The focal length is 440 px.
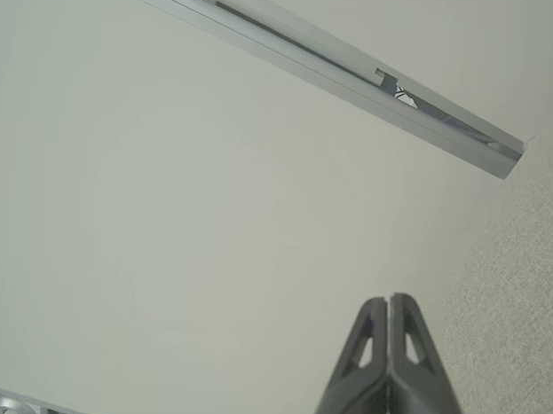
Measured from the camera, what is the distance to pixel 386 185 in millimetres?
732

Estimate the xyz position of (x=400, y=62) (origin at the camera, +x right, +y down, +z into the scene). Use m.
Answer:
(0.182, -0.214, 0.651)

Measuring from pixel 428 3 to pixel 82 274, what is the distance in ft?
2.599

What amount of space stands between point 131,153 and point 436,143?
49.7 cm

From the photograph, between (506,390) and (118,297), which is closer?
(506,390)

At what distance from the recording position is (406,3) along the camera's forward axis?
61.5cm

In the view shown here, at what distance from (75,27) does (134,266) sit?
41.4 cm

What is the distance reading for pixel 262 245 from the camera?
84.0 cm

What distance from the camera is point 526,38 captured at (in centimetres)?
58.8

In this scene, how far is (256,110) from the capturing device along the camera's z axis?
28.79 inches

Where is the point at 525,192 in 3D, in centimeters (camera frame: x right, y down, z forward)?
(20.2, -1.5, 32.9)

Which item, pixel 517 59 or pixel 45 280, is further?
pixel 45 280

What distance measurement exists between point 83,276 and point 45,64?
396mm

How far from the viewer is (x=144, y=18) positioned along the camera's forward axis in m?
0.695

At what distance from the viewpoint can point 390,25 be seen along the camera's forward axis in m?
0.634

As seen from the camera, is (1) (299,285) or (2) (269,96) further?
(1) (299,285)

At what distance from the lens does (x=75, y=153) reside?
82.7 centimetres

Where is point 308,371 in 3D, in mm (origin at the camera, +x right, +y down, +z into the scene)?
(67, 375, 970)

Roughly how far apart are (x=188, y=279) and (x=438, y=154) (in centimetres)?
53.8

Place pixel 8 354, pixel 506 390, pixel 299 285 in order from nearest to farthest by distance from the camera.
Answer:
pixel 506 390 < pixel 299 285 < pixel 8 354

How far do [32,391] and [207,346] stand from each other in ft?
1.529

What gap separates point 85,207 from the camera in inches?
34.48

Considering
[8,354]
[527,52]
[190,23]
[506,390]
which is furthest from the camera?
[8,354]
